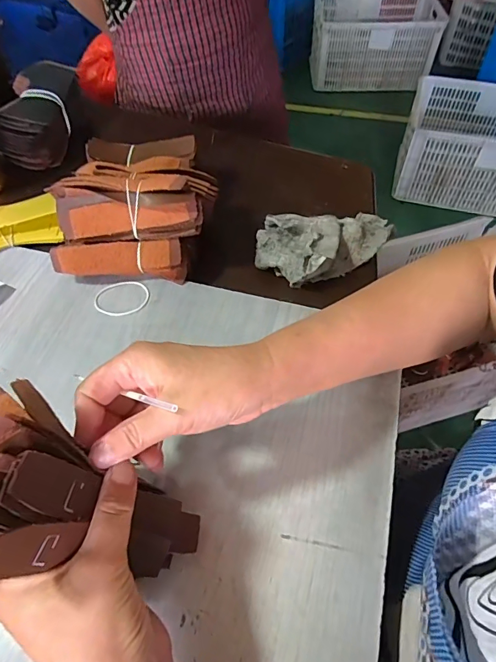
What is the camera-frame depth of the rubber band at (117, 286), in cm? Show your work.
Opposite edges: (93, 303), (150, 295)
True span across the line of sight ≈ 5.9 cm
Span in the image = √((150 - 93)² + (303 - 295)²) = 58 px
Focal length ≈ 420 px
Distance = focal length · true span / span in the image = 420 · 5.9 / 58 = 42.7 cm
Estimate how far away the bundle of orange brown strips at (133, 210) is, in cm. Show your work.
Opposite edges: (48, 191), (217, 191)
True span across the line of sight ≈ 18.7 cm
Span in the image = 217 - 48 = 169 px
Distance = focal length · true span / span in the image = 420 · 18.7 / 169 = 46.5 cm
